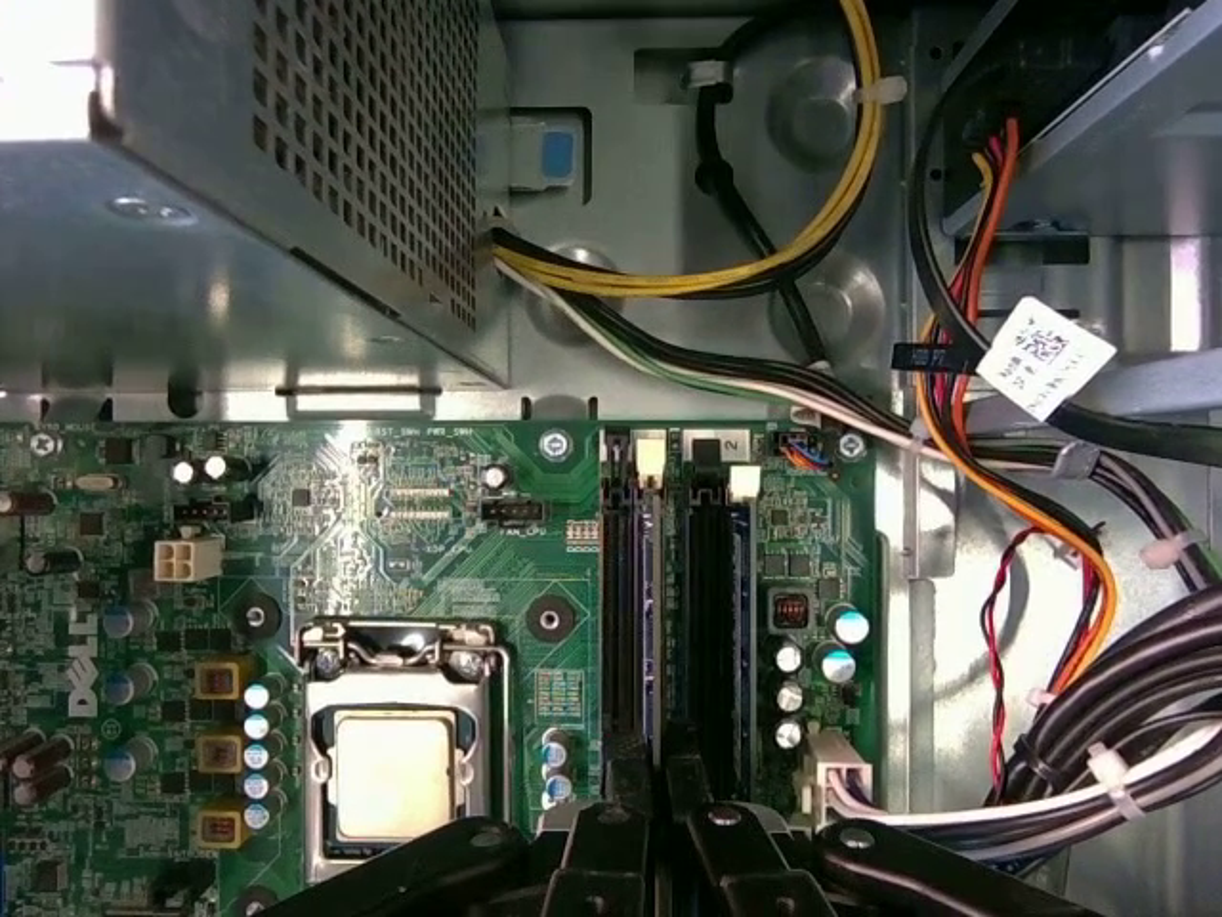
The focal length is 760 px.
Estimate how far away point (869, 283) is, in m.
0.196
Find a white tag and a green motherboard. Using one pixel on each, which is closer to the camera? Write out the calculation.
White tag: pixel (1041, 358), depth: about 10.5 cm
Green motherboard: pixel (210, 583), depth: about 19.2 cm
Depths: 10.5 < 19.2
Closer to the camera: white tag
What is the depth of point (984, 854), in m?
0.129
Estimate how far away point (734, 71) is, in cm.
19.7
